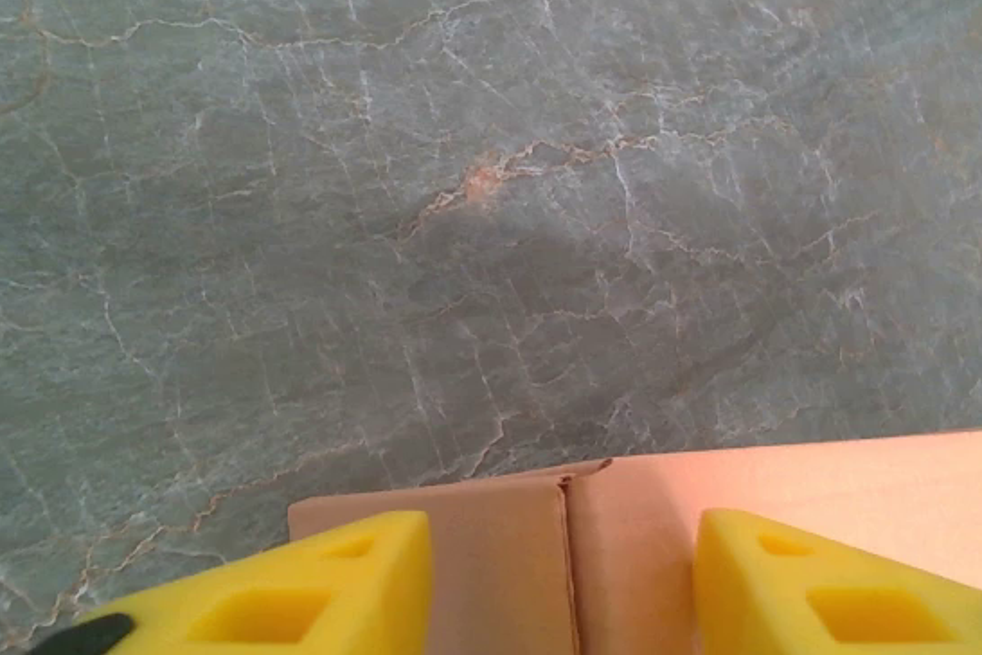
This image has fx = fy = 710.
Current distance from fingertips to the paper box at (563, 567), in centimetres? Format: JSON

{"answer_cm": 0.6}

